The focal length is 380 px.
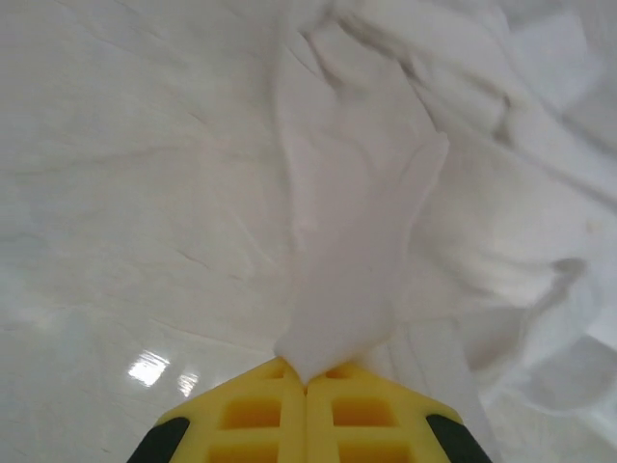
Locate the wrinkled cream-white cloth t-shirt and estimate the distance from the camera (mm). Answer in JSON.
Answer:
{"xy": [357, 222], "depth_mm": 288}

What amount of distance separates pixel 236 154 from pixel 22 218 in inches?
6.60

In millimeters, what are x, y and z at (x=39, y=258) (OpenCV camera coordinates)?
(-198, 20, 281)

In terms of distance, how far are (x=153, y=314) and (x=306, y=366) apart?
0.766 feet

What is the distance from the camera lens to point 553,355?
0.920 feet

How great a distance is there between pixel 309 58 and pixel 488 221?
180 millimetres

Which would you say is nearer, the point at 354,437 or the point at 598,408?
the point at 354,437

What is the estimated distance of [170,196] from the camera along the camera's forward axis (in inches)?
11.21

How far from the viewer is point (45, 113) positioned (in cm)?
28.2

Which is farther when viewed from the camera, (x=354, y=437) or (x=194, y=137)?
(x=194, y=137)

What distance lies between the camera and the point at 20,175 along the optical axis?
0.923 feet

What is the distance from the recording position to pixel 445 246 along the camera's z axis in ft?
0.933

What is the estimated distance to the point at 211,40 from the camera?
0.287 metres

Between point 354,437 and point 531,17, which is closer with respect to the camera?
point 354,437

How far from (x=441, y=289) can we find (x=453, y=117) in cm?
12.9

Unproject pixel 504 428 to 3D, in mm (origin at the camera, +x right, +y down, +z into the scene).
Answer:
(156, 152, 290)

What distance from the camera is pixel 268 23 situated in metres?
0.288

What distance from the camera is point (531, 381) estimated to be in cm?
28.3
